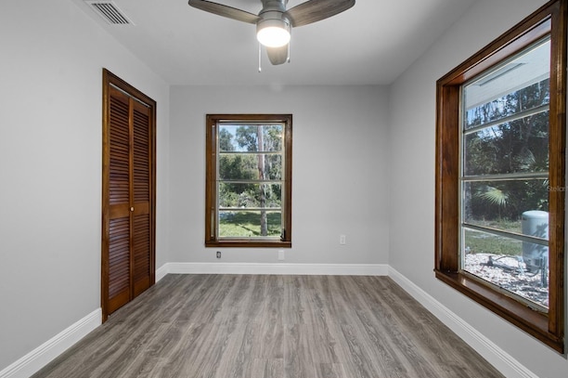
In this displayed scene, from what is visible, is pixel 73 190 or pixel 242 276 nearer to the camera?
pixel 73 190

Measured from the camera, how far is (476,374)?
184 cm

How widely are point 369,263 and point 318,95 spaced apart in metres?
2.45

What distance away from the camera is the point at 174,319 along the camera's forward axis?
261 centimetres

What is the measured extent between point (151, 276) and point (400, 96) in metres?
3.83

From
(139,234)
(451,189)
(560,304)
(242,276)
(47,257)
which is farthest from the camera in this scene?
(242,276)

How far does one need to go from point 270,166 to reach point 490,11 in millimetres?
2810

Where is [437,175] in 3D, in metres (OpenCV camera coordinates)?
(1.43, -0.13, 2.63)

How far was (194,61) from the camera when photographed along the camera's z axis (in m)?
3.18

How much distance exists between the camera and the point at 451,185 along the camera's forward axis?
2585 millimetres

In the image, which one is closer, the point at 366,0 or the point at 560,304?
the point at 560,304

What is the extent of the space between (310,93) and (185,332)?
3.21 metres

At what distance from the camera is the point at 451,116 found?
102 inches

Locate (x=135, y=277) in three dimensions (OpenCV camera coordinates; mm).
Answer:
(-1642, 972, 3108)

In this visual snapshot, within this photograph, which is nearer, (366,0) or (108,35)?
(366,0)

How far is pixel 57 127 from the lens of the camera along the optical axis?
2027 mm

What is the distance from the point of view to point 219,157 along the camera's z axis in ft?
13.4

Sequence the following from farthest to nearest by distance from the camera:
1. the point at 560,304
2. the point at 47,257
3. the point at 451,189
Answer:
1. the point at 451,189
2. the point at 47,257
3. the point at 560,304

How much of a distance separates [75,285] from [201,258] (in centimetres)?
183

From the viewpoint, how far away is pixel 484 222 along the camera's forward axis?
2271 millimetres

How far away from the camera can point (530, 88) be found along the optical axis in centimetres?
184

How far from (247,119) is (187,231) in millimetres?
1786

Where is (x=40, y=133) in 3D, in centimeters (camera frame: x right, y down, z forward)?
(-163, -37, 188)
